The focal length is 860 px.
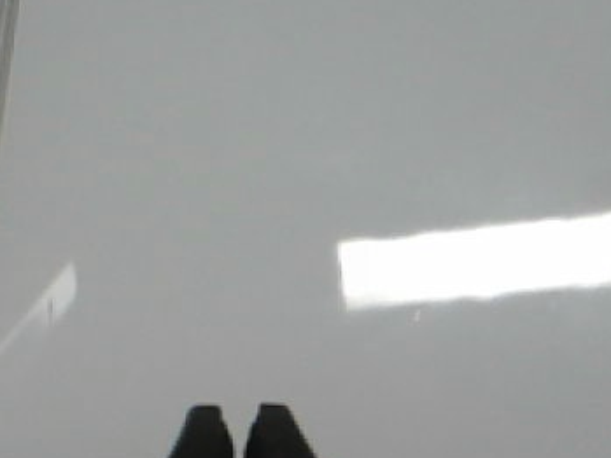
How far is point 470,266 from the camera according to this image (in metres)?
0.25

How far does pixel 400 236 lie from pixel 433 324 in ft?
0.10

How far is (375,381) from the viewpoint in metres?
0.23

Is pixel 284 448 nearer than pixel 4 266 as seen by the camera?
Yes

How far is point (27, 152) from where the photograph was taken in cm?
27.6

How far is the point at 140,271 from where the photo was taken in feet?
0.83

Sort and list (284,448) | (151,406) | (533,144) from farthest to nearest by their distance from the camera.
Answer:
(533,144) → (151,406) → (284,448)

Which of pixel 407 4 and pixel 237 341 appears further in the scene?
pixel 407 4

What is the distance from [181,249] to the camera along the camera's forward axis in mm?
256

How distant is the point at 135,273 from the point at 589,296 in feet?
0.42

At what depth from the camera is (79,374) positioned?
0.777 ft

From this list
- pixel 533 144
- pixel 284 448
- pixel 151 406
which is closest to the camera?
pixel 284 448

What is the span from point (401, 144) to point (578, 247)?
60 mm

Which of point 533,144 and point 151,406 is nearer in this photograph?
point 151,406

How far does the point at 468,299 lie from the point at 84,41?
16.0cm

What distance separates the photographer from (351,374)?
235 mm

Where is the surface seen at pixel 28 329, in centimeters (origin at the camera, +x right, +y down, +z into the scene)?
(-8.0, 2.9, 24.4)

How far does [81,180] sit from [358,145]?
0.09 meters

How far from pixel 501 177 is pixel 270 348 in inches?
3.46

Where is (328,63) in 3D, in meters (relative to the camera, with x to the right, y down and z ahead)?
(0.008, -0.056, 0.291)

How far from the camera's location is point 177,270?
0.25 metres

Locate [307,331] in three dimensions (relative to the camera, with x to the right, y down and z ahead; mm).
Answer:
(0, 29, 242)

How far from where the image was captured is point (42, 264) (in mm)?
255
